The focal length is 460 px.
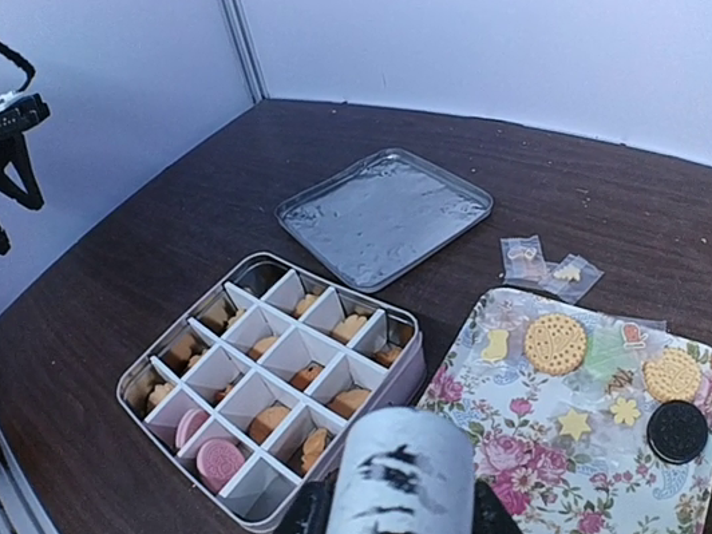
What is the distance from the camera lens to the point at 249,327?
35.9 centimetres

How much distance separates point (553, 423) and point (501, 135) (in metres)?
0.417

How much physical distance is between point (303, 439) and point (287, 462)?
20 mm

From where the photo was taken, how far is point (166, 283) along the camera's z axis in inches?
19.41

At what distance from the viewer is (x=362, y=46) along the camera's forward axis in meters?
0.682

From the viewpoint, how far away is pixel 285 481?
27.1 cm

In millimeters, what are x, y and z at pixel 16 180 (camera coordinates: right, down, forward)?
(-506, -124, 538)

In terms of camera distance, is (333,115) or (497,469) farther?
(333,115)

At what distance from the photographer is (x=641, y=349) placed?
28.8 centimetres

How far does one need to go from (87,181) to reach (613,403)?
0.753 metres

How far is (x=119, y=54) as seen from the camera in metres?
0.624

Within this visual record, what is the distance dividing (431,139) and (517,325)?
34.1 cm

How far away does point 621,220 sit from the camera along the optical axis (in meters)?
0.413

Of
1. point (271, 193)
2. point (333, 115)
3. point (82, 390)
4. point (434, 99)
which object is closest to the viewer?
point (82, 390)

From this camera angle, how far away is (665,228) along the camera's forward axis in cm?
39.2

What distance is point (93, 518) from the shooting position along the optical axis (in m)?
0.295

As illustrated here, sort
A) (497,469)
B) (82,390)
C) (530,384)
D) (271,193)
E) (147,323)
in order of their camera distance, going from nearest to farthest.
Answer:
(497,469) → (530,384) → (82,390) → (147,323) → (271,193)

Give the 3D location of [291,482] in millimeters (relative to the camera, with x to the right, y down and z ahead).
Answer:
(-42, 134, 260)

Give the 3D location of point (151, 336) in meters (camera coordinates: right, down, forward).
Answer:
(-0.211, 0.072, 0.435)

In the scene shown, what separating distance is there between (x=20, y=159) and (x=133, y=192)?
376 mm

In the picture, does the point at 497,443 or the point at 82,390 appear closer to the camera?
the point at 497,443

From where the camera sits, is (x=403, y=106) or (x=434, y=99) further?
(x=403, y=106)

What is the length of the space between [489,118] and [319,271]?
380 mm
